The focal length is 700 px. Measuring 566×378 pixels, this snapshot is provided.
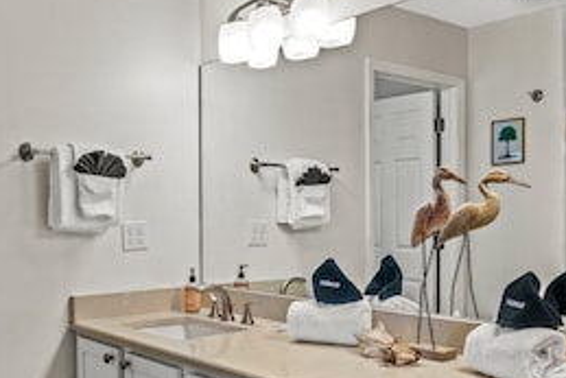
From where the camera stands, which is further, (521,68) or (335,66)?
(335,66)

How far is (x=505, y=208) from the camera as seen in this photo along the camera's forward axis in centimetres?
192

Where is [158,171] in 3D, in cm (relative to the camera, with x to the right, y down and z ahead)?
(-51, -7, 289)

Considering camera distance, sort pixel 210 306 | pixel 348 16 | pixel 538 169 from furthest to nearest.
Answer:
pixel 210 306 > pixel 348 16 > pixel 538 169

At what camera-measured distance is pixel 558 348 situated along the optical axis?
5.38 feet

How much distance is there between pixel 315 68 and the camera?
8.36 ft

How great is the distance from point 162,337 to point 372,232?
805 mm

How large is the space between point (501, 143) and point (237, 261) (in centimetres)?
129

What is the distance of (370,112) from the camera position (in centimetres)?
233

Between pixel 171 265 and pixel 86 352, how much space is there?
53 cm

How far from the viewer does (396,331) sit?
220cm

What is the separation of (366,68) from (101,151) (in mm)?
1007

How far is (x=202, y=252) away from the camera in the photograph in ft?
9.81

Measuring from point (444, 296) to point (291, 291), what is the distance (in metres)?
0.71

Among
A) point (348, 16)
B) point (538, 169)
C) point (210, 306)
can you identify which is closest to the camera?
point (538, 169)

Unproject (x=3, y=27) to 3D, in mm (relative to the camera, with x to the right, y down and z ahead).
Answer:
(-997, -572, 2510)

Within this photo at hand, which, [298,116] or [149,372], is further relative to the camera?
[298,116]

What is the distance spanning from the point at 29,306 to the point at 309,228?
3.47 ft

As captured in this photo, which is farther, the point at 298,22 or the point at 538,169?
the point at 298,22

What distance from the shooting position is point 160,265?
288 cm

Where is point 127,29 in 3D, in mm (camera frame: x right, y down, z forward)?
(-626, -637, 2844)

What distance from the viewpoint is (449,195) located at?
6.74 ft

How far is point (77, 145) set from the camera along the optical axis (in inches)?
104
